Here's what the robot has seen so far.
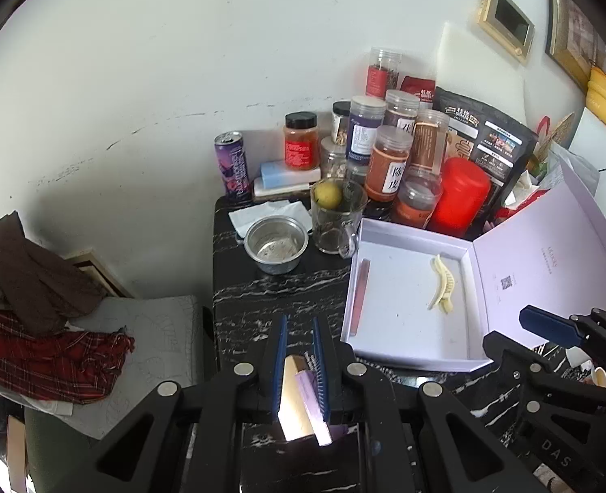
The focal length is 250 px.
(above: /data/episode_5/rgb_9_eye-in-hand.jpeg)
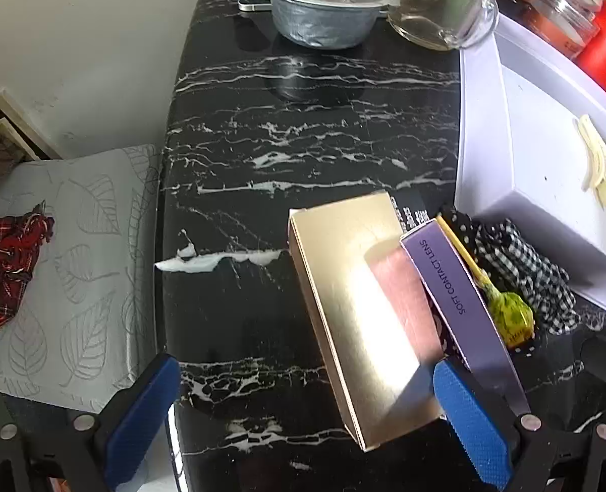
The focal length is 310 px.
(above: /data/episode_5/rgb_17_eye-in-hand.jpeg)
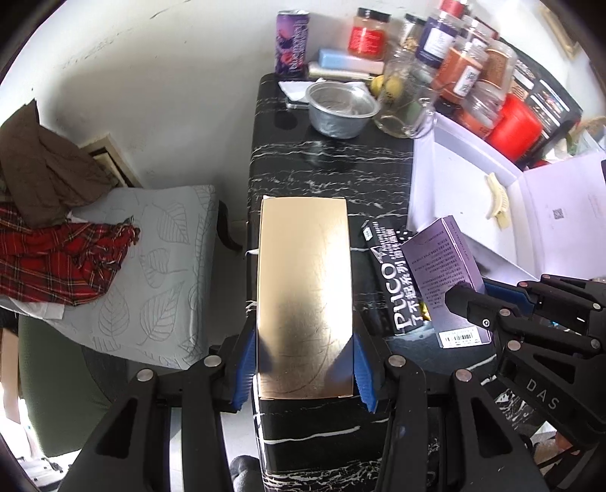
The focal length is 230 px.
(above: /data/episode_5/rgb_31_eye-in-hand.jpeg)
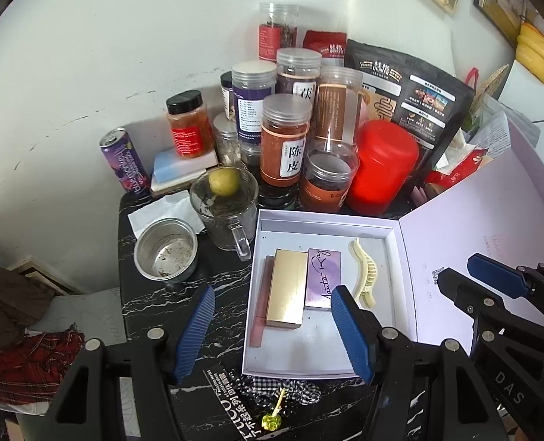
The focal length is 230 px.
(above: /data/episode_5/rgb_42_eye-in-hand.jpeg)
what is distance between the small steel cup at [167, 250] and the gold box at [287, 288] I get 20.5 cm.
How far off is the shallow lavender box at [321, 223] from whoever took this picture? The depth is 34.1 cm.
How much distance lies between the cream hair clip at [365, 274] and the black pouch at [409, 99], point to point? Just about 30.1 cm.
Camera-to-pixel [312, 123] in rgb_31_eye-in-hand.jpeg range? 28.2 cm or so.
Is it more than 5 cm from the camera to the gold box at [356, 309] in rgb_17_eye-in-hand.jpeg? Yep.
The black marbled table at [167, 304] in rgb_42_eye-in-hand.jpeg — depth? It's 29.9 cm away.
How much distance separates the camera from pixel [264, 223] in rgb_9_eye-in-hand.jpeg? The depth is 41.2 cm.
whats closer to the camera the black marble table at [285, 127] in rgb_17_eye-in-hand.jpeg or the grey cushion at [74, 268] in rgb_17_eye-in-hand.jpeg The black marble table is nearer the lens.
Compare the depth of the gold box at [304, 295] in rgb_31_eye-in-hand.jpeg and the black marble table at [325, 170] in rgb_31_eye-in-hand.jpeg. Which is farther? The farther one is the black marble table.
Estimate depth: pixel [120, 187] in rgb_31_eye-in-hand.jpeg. I'd say 53.0 cm.
